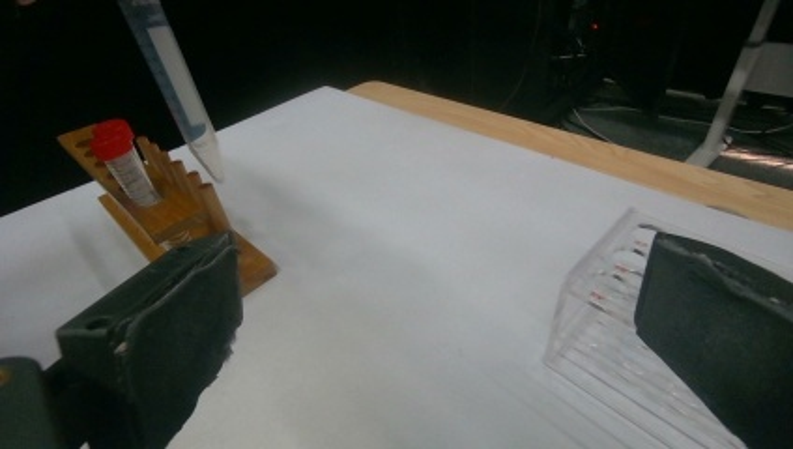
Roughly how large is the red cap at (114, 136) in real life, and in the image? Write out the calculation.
True size ≈ 2.6 cm
Endpoints: (91, 148), (130, 129)
Apparent size = sqrt((130 - 91)^2 + (148 - 129)^2) = 43 px
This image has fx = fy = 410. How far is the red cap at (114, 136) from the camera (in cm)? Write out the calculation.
Distance from the camera = focal length * true size / apparent size = 410 * 2.6 / 43 = 24.8 cm
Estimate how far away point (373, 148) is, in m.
0.48
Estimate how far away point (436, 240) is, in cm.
34.0
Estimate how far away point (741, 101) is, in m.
1.71
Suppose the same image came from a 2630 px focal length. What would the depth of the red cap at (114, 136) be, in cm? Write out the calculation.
Distance from the camera = focal length * true size / apparent size = 2630 * 2.6 / 43 = 159.0 cm
